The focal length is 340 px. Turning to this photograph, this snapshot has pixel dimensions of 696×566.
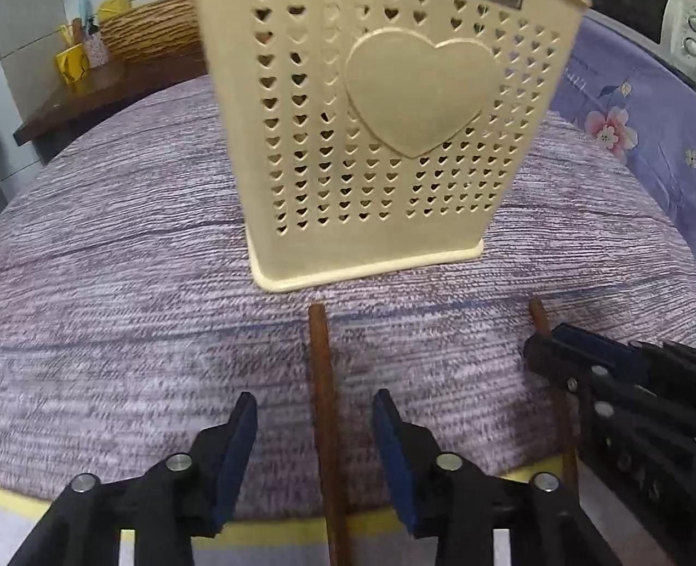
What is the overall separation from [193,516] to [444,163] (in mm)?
143

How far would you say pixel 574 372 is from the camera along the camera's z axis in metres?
0.109

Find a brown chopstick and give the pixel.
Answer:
(327, 417)

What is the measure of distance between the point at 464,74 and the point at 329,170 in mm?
60

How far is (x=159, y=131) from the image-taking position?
267 millimetres

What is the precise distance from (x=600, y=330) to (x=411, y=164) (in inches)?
6.08

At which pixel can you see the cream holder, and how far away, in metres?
[370, 126], 0.103 metres

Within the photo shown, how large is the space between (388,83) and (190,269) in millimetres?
134

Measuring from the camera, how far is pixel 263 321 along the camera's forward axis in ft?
0.493

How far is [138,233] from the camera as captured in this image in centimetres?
18.1

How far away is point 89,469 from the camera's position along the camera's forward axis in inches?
3.80

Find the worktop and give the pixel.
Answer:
(107,296)

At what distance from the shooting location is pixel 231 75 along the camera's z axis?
0.253 feet

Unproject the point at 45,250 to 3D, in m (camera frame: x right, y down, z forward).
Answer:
(-0.216, -0.030, 0.169)

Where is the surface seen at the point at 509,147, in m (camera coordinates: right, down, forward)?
(0.073, -0.061, 0.130)

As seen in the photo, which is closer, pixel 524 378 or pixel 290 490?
pixel 290 490

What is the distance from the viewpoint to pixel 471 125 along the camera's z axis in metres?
0.113

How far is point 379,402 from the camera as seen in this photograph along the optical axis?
110mm

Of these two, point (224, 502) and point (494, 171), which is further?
point (494, 171)

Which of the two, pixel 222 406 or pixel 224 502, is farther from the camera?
pixel 222 406
